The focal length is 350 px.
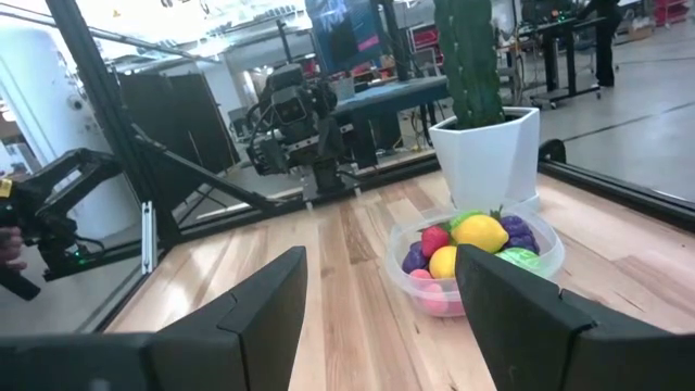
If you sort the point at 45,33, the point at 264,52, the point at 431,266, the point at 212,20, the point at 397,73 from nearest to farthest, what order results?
the point at 431,266, the point at 397,73, the point at 45,33, the point at 212,20, the point at 264,52

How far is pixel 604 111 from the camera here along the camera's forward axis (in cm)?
372.4

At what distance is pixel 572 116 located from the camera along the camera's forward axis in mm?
3840

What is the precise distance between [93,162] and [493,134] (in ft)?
2.592

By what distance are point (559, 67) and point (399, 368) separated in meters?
5.444

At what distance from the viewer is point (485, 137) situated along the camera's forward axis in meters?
0.439

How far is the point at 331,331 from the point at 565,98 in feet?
17.003

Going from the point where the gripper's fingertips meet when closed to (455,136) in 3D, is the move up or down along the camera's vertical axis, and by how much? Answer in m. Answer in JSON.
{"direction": "up", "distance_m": 0.097}

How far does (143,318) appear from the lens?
0.504m

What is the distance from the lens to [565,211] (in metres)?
0.475

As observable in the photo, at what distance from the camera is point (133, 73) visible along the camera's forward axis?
3.784m

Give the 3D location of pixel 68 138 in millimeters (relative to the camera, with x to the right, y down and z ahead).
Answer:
(-2850, -606, 3570)

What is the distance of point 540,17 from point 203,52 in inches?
168.32

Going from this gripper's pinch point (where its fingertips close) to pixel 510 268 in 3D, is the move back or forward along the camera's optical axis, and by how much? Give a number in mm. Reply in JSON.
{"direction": "back", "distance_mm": 23}

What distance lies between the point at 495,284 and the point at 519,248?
0.295 m

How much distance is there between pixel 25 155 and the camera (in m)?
3.532

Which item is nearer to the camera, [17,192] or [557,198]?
[557,198]

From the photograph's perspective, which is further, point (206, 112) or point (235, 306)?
point (206, 112)

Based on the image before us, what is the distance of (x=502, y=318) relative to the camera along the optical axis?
0.080 m

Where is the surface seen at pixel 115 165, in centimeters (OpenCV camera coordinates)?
(-50.4, -7.0, 75.9)

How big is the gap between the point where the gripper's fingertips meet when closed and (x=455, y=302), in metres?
0.250

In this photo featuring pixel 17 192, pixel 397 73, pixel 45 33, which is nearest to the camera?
pixel 17 192

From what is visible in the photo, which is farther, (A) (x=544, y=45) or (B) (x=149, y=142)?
(A) (x=544, y=45)

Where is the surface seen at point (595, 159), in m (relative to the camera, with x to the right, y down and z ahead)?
(1.929, -0.303, 2.739)

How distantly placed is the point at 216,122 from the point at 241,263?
16.416 ft

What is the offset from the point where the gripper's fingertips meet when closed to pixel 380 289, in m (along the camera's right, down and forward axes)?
(0.028, 0.091, 0.314)

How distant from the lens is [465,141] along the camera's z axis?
1.474 ft
